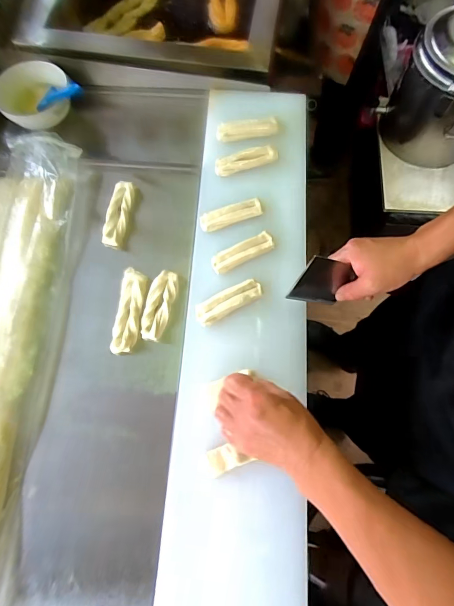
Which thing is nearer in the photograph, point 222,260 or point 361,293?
point 361,293

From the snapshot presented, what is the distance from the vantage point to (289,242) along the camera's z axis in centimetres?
62.2

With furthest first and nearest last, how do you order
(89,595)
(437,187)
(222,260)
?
(437,187)
(222,260)
(89,595)

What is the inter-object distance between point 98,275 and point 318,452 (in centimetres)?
44.1

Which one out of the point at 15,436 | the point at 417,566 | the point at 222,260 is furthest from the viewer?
the point at 222,260

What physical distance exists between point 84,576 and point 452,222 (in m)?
0.620

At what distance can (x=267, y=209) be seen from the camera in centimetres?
62.8

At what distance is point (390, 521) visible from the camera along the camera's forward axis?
0.341 metres

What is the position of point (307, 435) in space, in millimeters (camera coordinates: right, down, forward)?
(86, 142, 409)

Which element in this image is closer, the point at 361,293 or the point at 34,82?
the point at 361,293

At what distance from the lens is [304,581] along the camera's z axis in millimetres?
489

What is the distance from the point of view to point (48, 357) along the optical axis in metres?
0.560

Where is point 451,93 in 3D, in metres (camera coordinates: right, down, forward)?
(0.556, -0.519, 0.917)

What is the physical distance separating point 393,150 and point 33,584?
4.309ft

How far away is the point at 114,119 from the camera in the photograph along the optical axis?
78.8cm

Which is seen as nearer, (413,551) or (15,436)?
(413,551)

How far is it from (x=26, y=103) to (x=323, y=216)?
1185mm

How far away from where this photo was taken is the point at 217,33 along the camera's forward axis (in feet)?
3.219

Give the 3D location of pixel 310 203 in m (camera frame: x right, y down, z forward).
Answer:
(0.360, -0.430, 1.600)

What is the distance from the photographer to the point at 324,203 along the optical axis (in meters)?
1.591

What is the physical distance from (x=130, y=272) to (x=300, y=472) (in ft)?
1.255

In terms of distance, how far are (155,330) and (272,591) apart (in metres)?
0.368

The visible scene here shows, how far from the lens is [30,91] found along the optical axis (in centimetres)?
68.4
